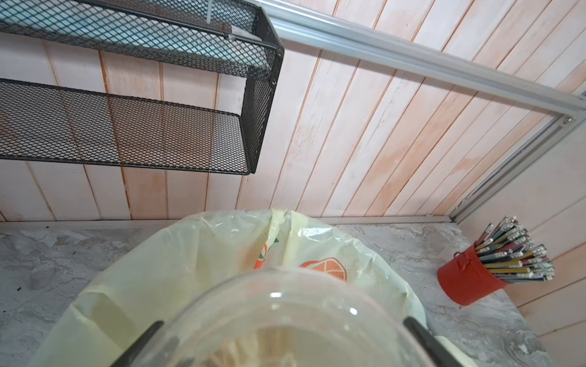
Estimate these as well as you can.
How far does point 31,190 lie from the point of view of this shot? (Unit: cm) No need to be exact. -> The depth of point 31,190 is 39cm.
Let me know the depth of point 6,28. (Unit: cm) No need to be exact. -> The z-distance from the camera to point 6,28 is 16cm.
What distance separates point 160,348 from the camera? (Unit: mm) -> Along the camera's viewing axis, point 160,348 is 77mm out.
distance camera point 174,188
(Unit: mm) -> The estimated depth of point 174,188 from the camera is 455mm.
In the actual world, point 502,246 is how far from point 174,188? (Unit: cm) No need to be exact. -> Point 502,246 and point 174,188 sit about 62cm from each other.
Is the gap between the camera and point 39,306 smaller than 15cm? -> No.
